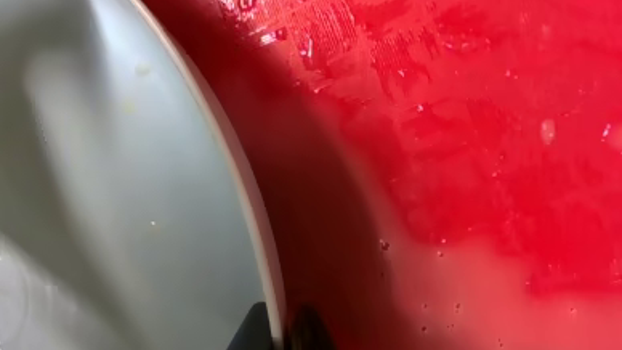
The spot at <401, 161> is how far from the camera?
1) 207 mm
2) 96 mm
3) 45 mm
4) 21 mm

2

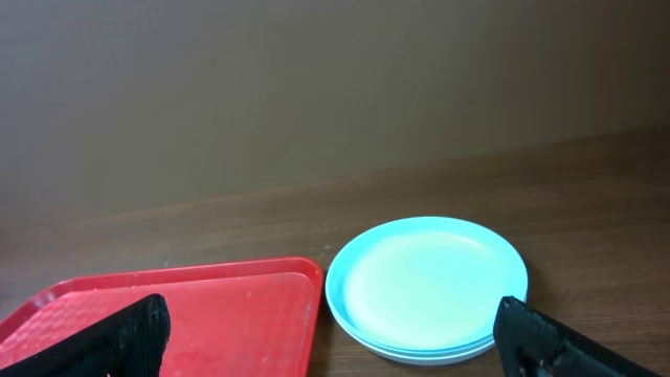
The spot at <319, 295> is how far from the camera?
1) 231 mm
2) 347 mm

2

